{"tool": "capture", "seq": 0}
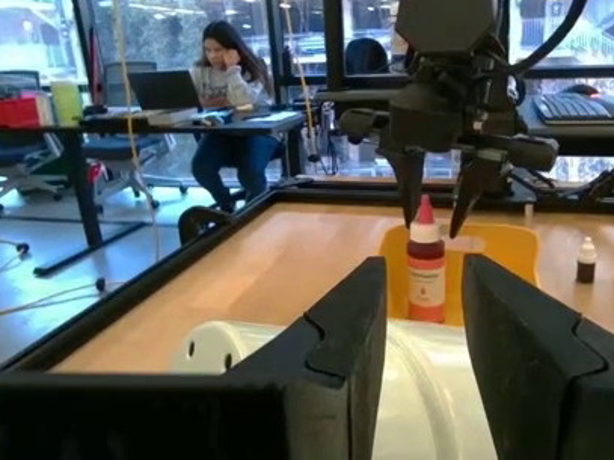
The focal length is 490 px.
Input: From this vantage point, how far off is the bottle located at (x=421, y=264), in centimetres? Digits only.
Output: 45.1
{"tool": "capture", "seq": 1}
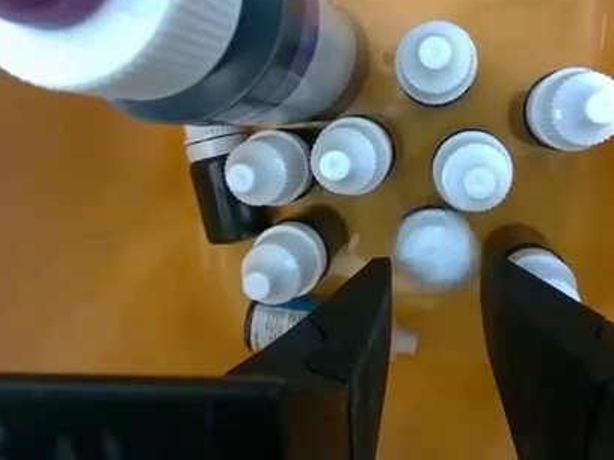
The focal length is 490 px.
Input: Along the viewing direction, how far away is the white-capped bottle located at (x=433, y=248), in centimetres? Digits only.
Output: 11.3
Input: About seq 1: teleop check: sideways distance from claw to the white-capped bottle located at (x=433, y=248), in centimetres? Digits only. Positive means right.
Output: 0.3
